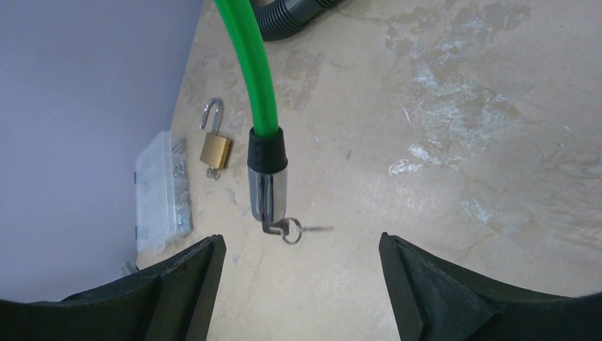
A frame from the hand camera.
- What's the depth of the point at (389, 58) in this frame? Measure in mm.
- That's 322 millimetres.
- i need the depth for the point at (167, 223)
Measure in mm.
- The camera is 535 millimetres from the point at (167, 223).
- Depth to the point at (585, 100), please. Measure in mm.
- I'd say 212 millimetres.
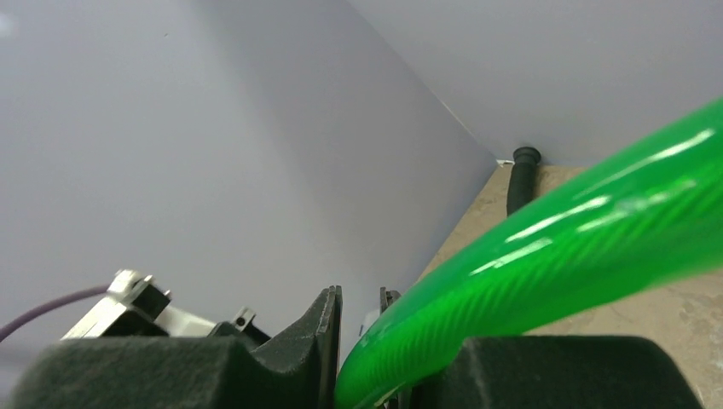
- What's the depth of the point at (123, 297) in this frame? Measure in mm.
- That's 212 millimetres.
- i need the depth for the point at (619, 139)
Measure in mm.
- The camera is 566 millimetres from the point at (619, 139).
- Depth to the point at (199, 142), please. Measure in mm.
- I'd say 691 millimetres.
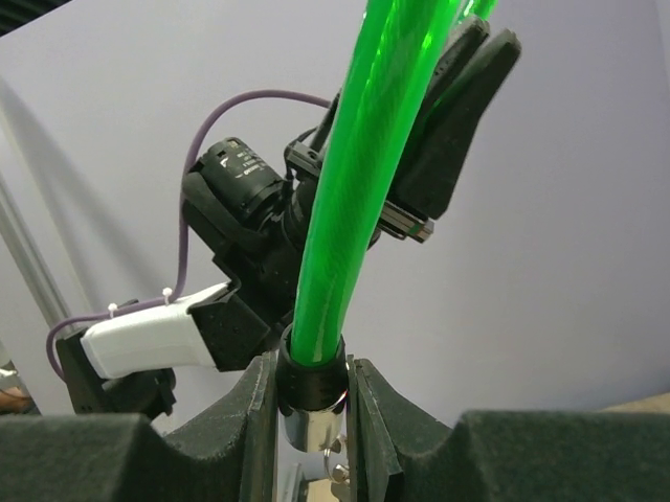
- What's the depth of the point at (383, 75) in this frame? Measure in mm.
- That's 67 millimetres.
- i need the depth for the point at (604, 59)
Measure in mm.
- The camera is 655 millimetres from the point at (604, 59).
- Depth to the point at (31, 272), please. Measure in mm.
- I'd say 750 millimetres.
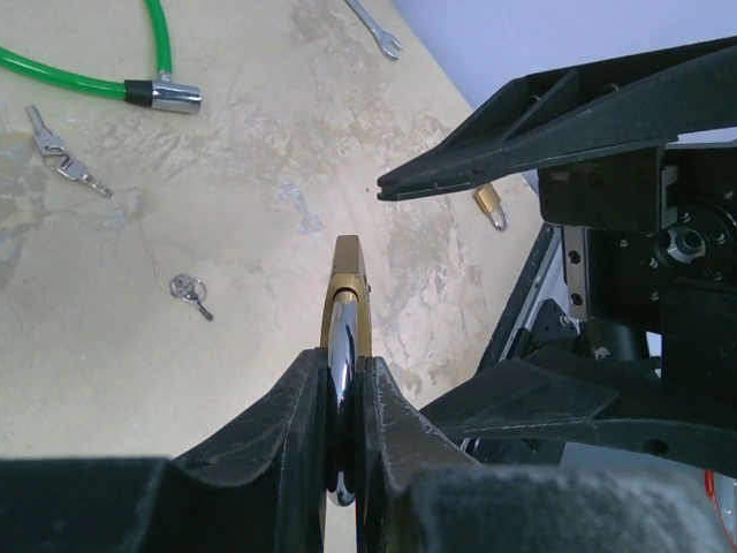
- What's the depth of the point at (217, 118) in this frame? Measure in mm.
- That's 451 millimetres.
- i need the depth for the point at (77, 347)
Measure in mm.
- The camera is 335 millimetres from the point at (77, 347).
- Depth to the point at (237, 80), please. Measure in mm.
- I'd say 477 millimetres.
